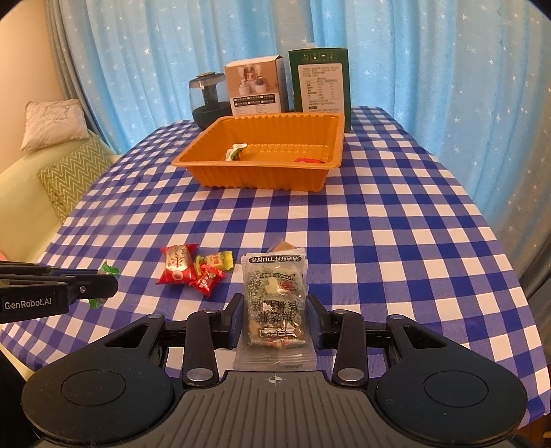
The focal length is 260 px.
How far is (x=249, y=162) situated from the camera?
0.363 metres

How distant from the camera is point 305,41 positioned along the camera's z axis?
619 millimetres

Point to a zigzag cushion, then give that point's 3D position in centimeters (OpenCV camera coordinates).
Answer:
[71, 172], at (-105.1, -33.6, 97.8)

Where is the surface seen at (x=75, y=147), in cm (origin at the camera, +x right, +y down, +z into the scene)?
(-109.7, -49.8, 102.7)

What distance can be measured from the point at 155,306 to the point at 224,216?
0.554 ft

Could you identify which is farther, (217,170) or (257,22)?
(257,22)

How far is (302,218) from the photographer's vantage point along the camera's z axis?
1.156ft

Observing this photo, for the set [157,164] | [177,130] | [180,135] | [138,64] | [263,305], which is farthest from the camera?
[138,64]

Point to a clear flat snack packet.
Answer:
(274, 307)

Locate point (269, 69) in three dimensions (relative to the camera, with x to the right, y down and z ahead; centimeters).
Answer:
(-1.5, -41.2, 53.1)

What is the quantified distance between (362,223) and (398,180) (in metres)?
0.137

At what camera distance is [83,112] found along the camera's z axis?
110.3cm

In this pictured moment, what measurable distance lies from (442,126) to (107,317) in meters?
1.023

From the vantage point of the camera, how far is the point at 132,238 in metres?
0.370

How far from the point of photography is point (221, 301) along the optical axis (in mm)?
270

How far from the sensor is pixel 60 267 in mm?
339

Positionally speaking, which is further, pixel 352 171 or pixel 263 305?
pixel 352 171

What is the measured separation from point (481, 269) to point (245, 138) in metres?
0.507

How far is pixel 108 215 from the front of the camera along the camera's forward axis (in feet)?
1.412
